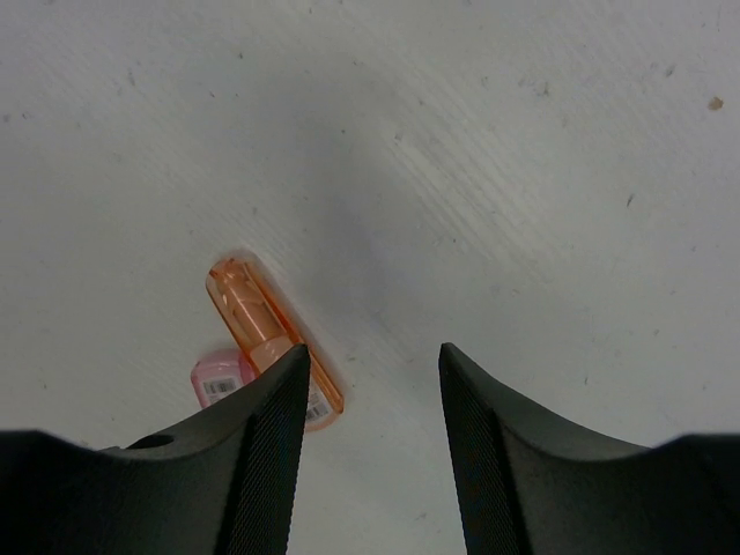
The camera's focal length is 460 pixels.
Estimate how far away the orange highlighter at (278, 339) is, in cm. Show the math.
Physical span ≈ 2.5 cm
Opposite edges: (248, 359), (298, 327)
Span in the image = √((298 − 248)² + (359 − 327)²) = 59 px
Distance from the camera = focal length × physical span ÷ span in the image = 460 × 2.5 ÷ 59 = 19.5 cm
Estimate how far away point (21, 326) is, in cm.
19.1
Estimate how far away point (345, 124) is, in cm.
17.1
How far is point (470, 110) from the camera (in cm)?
17.2
